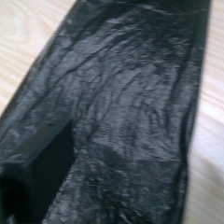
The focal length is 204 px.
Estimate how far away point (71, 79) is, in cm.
14.5
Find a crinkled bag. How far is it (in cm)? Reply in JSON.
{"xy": [125, 106], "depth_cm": 13.4}
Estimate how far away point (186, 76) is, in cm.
14.3
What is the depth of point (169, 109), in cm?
13.2
